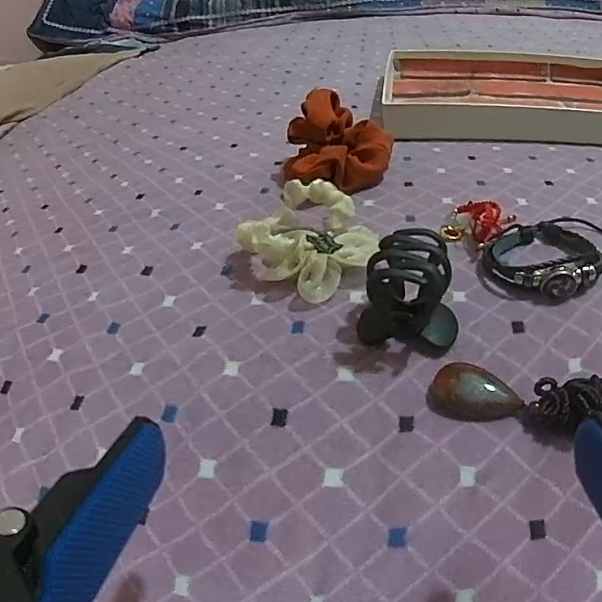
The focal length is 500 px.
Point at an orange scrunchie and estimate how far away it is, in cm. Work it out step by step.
Location: (350, 154)
Opposite edges: (288, 130), (391, 152)
Size in the image = sqrt((391 - 288)**2 + (152 - 130)**2) = 105 px
True size ~ 8.0 cm
Distance = focal length * true size / size in the image = 500 * 8.0 / 105 = 38.1 cm
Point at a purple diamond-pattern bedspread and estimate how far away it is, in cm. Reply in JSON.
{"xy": [359, 588], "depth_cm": 14.9}
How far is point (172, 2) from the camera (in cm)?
114.7
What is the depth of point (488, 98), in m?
0.534
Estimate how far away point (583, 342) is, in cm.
22.5
